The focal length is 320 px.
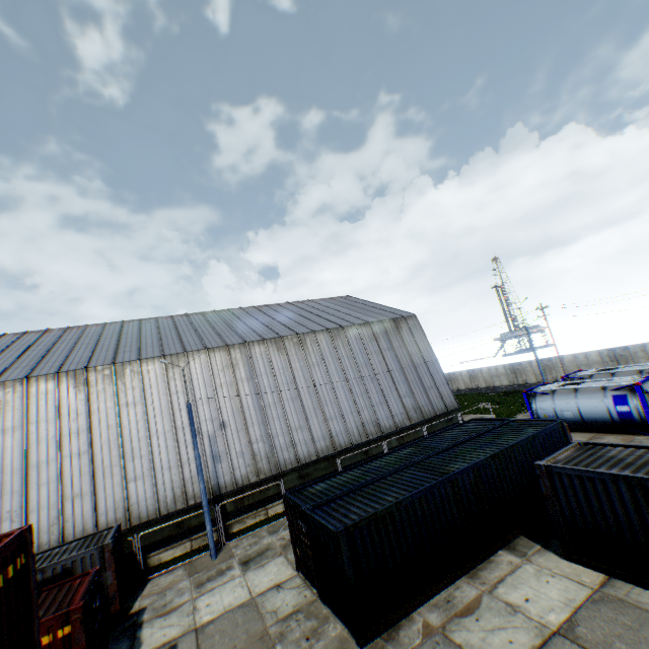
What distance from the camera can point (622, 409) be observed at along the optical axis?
19141 mm

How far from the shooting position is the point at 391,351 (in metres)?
29.7

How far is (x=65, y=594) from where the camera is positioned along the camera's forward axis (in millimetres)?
9789

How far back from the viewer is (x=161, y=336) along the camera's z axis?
2683 centimetres

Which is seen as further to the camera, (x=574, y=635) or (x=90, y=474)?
(x=90, y=474)

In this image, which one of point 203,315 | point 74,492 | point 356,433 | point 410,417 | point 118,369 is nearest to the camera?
point 74,492

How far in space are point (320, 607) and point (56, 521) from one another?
49.0ft

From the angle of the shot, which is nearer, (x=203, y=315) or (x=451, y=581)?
(x=451, y=581)

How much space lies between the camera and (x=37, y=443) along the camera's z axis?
1789 cm

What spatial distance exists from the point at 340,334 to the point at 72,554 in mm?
21028

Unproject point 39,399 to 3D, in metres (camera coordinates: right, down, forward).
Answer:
(-16.56, 4.32, 18.83)

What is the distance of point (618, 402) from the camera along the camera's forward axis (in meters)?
19.3

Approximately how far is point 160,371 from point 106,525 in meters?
8.85

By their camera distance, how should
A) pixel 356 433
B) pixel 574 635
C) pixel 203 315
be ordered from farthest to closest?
pixel 203 315, pixel 356 433, pixel 574 635

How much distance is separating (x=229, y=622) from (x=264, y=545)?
5135 mm

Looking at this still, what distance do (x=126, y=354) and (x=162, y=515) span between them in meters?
10.8

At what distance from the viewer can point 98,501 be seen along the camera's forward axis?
1770 cm

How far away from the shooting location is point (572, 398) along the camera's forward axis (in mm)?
21547

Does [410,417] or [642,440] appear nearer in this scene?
[642,440]

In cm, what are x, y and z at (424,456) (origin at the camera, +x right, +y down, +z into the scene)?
(444, 588, 1443)

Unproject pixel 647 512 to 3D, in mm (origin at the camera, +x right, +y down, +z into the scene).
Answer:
(8382, 4882, 8422)

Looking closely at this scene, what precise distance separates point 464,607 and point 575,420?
17510mm

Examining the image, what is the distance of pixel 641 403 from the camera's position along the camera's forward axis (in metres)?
18.3
